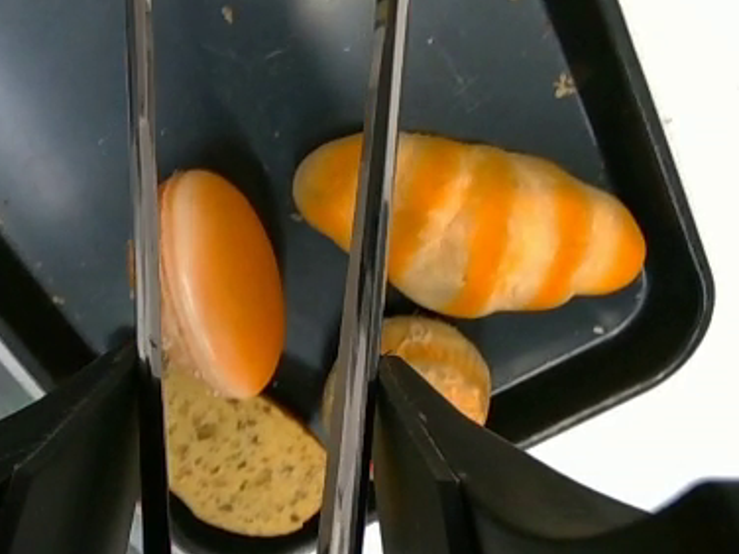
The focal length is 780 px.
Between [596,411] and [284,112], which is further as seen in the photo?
[596,411]

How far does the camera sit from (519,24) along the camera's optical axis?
0.273 meters

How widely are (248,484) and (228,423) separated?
28 mm

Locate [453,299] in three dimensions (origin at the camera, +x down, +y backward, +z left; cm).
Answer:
(0.8, -27.6, -2.9)

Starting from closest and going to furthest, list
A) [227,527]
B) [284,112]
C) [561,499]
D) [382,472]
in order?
[561,499]
[382,472]
[284,112]
[227,527]

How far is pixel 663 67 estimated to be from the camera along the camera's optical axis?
0.947 ft

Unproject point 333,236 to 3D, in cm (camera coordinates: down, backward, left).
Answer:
(-1.4, -26.9, 1.3)

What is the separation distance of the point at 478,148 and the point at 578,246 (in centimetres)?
4.8

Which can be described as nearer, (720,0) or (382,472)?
(382,472)

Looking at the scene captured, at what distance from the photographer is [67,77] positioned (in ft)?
0.829

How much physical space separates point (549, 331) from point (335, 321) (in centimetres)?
9.0

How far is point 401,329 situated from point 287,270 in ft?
0.160

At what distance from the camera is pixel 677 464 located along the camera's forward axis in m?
0.372

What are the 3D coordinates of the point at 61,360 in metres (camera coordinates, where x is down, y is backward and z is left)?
(0.032, -0.283, 0.117)

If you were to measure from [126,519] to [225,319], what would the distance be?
0.408 feet

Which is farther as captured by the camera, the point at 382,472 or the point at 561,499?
the point at 382,472

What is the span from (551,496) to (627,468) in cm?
31.3

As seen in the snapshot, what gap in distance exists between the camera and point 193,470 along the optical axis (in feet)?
0.993

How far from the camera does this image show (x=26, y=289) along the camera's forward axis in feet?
0.906

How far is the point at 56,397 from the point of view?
4.31 inches

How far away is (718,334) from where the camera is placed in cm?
34.4

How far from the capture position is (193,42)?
0.256 m

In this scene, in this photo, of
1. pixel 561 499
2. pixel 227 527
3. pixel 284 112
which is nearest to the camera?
pixel 561 499
